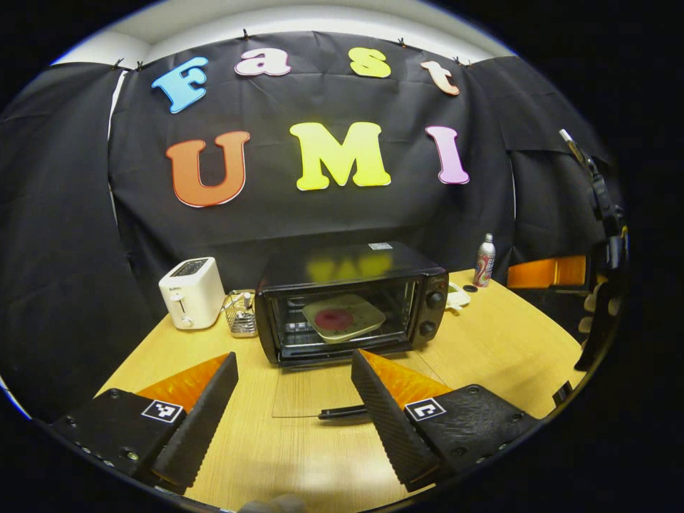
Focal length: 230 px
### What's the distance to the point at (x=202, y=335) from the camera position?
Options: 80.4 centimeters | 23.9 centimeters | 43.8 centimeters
43.8 centimeters

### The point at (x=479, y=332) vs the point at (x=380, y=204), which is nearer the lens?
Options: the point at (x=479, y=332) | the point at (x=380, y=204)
the point at (x=479, y=332)

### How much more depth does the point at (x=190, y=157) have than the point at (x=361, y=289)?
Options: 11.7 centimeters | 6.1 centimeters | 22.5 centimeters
22.5 centimeters

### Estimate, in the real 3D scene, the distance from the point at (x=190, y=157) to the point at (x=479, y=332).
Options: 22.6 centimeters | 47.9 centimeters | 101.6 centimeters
101.6 centimeters

